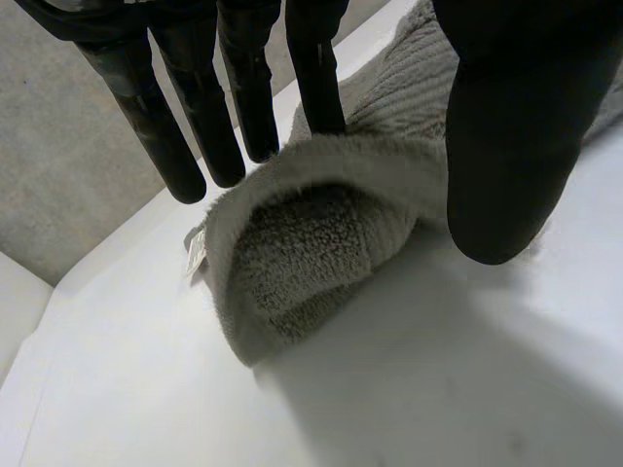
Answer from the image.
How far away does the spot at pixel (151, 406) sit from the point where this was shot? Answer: From the lens, the spot at pixel (151, 406) is about 0.210m away.
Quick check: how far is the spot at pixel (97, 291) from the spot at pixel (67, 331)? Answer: Measured point to point, the spot at pixel (97, 291) and the spot at pixel (67, 331) are 0.053m apart.
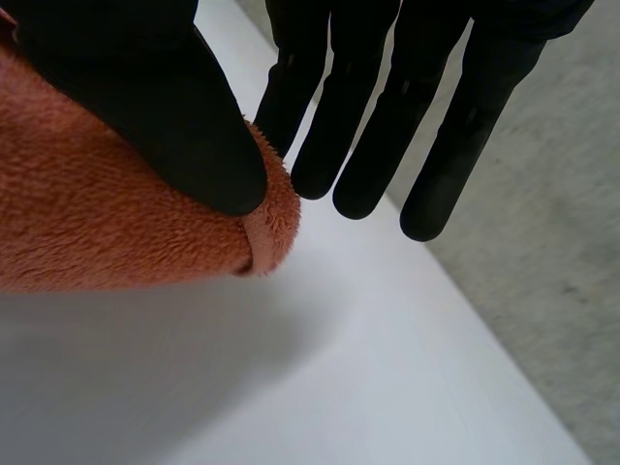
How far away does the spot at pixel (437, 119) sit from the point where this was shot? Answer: From the lens, the spot at pixel (437, 119) is about 0.519m away.
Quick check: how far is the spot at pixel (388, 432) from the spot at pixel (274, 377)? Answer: Measured point to point, the spot at pixel (388, 432) and the spot at pixel (274, 377) are 0.079m apart.
